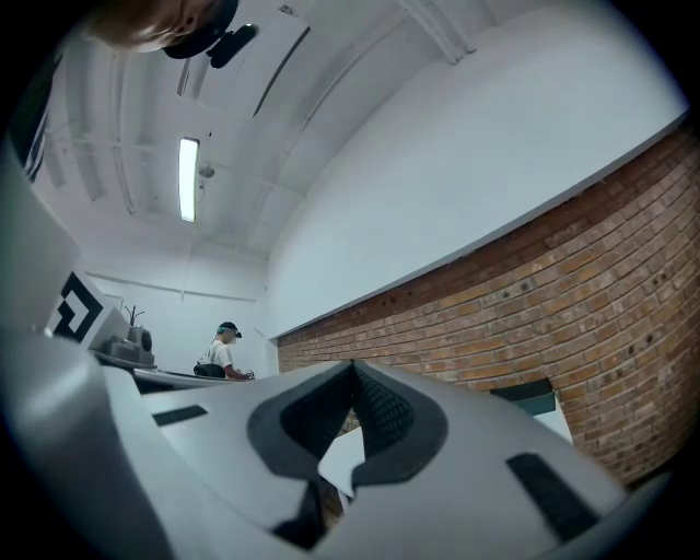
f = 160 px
Q1. farther from camera: pixel column 351, row 164 or pixel column 268, row 276? Format: JSON
A1. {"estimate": "pixel column 268, row 276"}

Q2. farther from camera: pixel column 371, row 385 or pixel column 298, row 197? Format: JSON
A2. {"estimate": "pixel column 298, row 197"}

Q3. farther from camera: pixel column 240, row 272 or pixel column 303, row 151? Format: JSON
A3. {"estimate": "pixel column 240, row 272"}

Q4. Pixel column 346, row 331 is less than 3.2m from camera, true? Format: JSON
A4. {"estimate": true}

Q5. How far is pixel column 303, row 151 from pixel column 346, row 331 (m)? No need to be exact. Format: JSON
A5. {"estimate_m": 2.1}

Q6. How far is pixel column 298, row 197 to pixel column 351, row 164 (m)? No need to be exact. Format: JSON
A6. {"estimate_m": 1.2}

